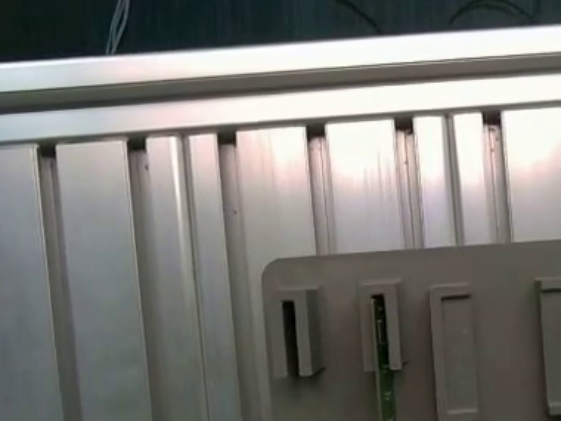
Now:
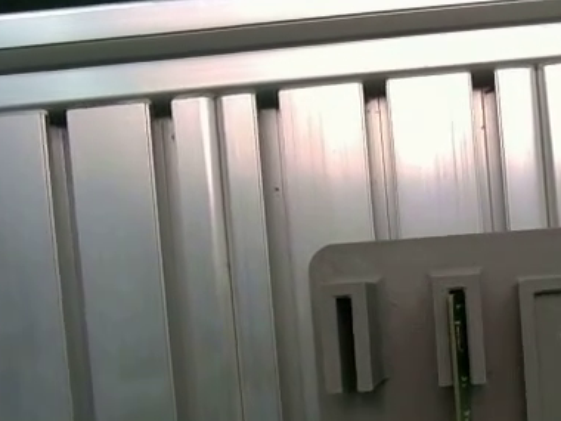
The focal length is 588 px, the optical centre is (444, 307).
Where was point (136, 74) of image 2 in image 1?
[117, 116]
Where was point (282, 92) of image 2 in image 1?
[239, 132]
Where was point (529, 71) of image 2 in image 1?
[441, 119]
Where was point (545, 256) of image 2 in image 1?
[452, 267]
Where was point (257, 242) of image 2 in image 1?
[218, 256]
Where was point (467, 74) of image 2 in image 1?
[391, 120]
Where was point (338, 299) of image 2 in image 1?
[284, 303]
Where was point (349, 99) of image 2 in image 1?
[294, 139]
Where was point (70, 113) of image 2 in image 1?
[59, 147]
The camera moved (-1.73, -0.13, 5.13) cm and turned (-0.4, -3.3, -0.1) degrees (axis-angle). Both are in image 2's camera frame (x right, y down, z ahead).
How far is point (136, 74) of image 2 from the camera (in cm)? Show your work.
Match in image 1: (117, 116)
Lens distortion: small
Corrected for the turn = (117, 116) rotated by (0.4, 3.3, 0.1) degrees = (160, 117)
Shift in y = 117 − 74 = 43 px
Pixels from centre = 117 − 307 = -190 px
Depth = (focal length × move down − pixels from centre × move ahead) / shift = (588 × (-0.13) − (-190) × 5.13) / 43 = (-76.44 − (-974.7)) / 43 = 898.26 / 43 = 20.9 cm
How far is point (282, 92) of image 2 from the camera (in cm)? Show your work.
Match in image 1: (239, 132)
Lens distortion: small
Corrected for the turn = (239, 132) rotated by (0.4, 3.3, 0.1) degrees = (276, 130)
Shift in y = 130 − 92 = 38 px
Pixels from centre = 130 − 307 = -177 px
Depth = (focal length × move down − pixels from centre × move ahead) / shift = (588 × (-0.13) − (-177) × 5.13) / 38 = (-76.44 − (-908.01)) / 38 = 831.57 / 38 = 21.9 cm
